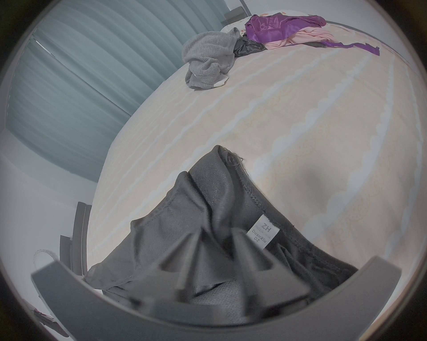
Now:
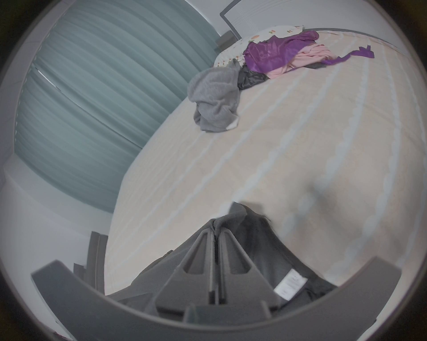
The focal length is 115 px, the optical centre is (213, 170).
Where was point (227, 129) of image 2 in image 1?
[214, 86]
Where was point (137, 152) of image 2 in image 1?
[127, 119]
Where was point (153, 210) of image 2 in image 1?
[133, 165]
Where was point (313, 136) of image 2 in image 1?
[296, 91]
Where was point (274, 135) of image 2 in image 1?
[258, 89]
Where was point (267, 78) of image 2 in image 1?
[265, 48]
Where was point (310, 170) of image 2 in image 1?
[288, 117]
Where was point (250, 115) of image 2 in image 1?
[239, 75]
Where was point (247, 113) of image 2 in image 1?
[237, 74]
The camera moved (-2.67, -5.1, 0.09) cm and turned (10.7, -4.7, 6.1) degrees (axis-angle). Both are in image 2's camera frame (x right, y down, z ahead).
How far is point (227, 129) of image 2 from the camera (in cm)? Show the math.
Same point in image 1: (214, 86)
Lens distortion: too large to triangulate
Depth ≈ 25.5 cm
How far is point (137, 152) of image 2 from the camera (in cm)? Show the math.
Same point in image 1: (127, 119)
Lens distortion: too large to triangulate
Depth ≈ 134.0 cm
